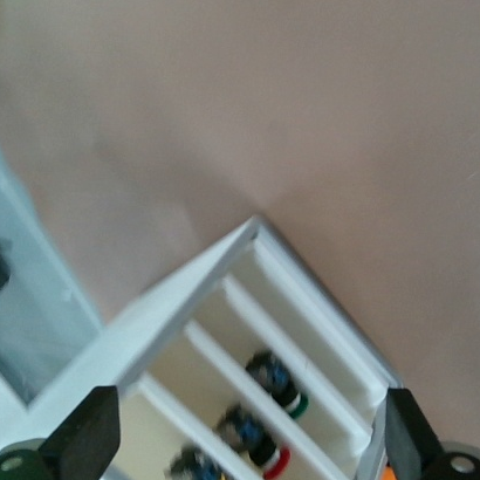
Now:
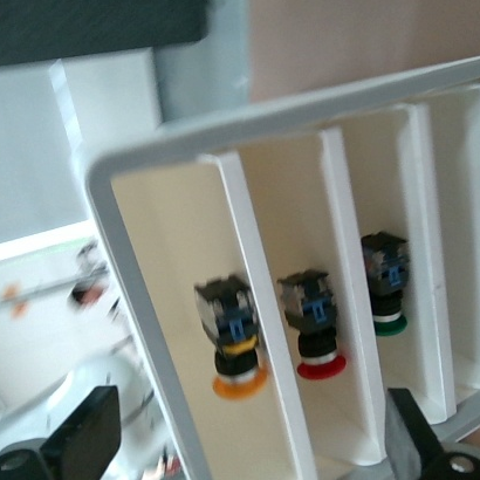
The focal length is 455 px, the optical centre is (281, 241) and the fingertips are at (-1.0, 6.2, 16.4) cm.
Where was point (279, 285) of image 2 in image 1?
[216, 432]
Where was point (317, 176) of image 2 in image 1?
[196, 351]
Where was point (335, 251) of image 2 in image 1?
[234, 387]
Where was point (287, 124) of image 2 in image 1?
[164, 338]
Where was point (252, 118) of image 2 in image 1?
[144, 350]
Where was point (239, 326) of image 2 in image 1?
[209, 475]
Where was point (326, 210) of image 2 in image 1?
[213, 367]
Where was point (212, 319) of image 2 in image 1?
out of view
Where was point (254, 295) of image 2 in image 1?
[207, 447]
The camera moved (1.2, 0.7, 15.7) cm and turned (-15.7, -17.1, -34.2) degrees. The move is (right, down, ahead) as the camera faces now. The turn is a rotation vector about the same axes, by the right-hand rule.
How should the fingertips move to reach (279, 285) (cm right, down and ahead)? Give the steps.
In image 1: (216, 432)
Lens distortion: small, but the parallax is too slight for a reliable depth
Estimated depth ~ 36.7 cm
Right of the camera = (x - centre x) * depth / focal length = (279 - 281) * 36.7 / 455 = -0.2 cm
Down from the camera = (y - centre y) * depth / focal length = (285 - 241) * 36.7 / 455 = 3.5 cm
From the fingertips = (right, down, depth) - fingertips = (-0.2, 3.5, 36.7) - (-1.0, 6.2, 16.4) = (0.8, -2.7, 20.3) cm
If I closed now, would that point be between the fingertips? no
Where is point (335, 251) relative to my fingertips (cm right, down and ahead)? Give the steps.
In image 1: (234, 387)
Lens distortion: small
Without the rotation = (234, 387) rotated by (15.7, 17.1, 34.2) degrees = (328, 253)
Shift in x = 328 - 335 = -7 px, too small to triangulate
Estimated depth ~ 30.4 cm
Right of the camera = (x - centre x) * depth / focal length = (335 - 281) * 30.4 / 455 = 3.6 cm
Down from the camera = (y - centre y) * depth / focal length = (251 - 241) * 30.4 / 455 = 0.7 cm
From the fingertips = (right, down, depth) - fingertips = (3.6, 0.7, 30.4) - (-1.0, 6.2, 16.4) = (4.6, -5.5, 14.0) cm
If I closed now, would that point be between the fingertips? no
